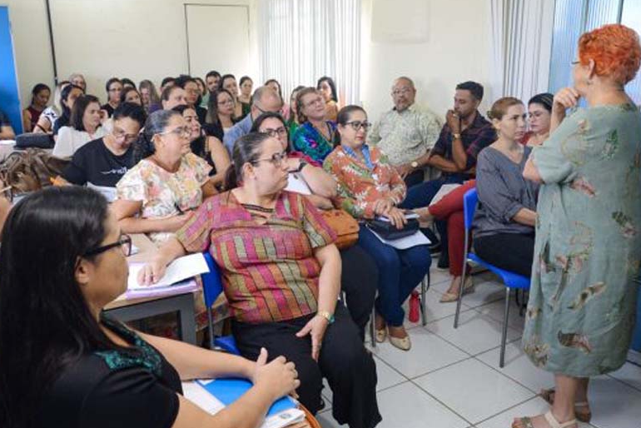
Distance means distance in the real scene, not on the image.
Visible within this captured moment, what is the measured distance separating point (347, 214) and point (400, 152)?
7.23ft

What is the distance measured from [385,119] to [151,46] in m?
4.32

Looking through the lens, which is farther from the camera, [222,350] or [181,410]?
[222,350]

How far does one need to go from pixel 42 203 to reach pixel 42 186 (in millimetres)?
2501

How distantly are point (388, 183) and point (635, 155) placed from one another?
5.00 feet

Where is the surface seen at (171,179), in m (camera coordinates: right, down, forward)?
(-0.75, -0.18, 2.75)

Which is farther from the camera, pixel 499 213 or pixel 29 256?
pixel 499 213

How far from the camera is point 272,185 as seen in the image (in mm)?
2178

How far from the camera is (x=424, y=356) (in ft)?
9.49

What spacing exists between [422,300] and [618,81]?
67.4 inches

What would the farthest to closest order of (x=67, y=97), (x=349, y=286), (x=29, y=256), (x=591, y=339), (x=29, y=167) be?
(x=67, y=97) → (x=29, y=167) → (x=349, y=286) → (x=591, y=339) → (x=29, y=256)

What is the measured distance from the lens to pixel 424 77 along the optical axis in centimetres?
531

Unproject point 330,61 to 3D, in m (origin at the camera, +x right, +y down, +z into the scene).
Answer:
(0.13, -1.88, 6.65)

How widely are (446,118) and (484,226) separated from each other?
1714 mm

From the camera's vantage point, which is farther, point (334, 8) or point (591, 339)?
point (334, 8)

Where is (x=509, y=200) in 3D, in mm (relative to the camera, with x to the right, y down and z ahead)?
(1001, -74, 2887)

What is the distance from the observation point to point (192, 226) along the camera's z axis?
84.9 inches

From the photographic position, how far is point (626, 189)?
6.25 feet

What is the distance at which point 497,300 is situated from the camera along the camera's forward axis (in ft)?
11.6

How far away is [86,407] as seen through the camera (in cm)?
98

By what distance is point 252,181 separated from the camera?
220 centimetres

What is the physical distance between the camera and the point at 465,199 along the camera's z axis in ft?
9.76

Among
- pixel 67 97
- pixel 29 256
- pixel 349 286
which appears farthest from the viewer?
pixel 67 97
